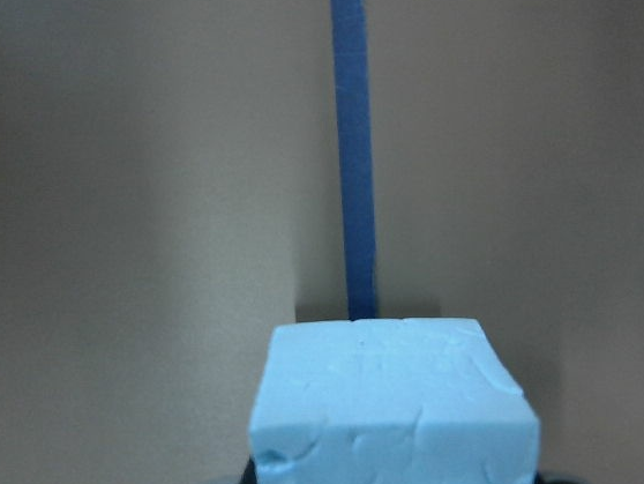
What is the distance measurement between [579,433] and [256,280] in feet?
0.384

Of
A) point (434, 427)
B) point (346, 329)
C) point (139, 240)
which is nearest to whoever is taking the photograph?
point (434, 427)

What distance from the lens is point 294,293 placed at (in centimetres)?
17.3

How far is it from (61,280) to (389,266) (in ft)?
0.355

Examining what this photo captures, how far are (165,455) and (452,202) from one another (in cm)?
13.1

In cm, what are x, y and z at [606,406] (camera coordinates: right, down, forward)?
(9.2, 5.3, 17.0)

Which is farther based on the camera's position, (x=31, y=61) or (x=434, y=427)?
(x=31, y=61)

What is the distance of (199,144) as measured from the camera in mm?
168

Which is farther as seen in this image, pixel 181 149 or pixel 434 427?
pixel 181 149

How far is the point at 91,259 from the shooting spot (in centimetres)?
17.8

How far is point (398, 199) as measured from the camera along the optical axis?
0.541 feet

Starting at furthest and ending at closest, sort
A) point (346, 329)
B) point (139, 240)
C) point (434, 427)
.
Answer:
point (139, 240) → point (346, 329) → point (434, 427)

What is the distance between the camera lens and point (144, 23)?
16.3cm

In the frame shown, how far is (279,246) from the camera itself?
17.1cm

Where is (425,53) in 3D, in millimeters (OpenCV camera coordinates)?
(30, -55, 157)

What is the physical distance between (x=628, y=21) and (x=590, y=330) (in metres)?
0.092

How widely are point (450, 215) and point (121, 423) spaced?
0.434ft

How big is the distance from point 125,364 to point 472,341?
116 millimetres

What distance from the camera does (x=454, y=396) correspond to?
0.374 feet

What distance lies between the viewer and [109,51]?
0.166 m

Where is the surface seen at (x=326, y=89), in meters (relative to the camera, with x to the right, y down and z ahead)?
(0.001, -0.046, 0.161)

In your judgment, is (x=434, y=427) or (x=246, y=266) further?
(x=246, y=266)

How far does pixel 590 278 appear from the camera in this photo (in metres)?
0.163
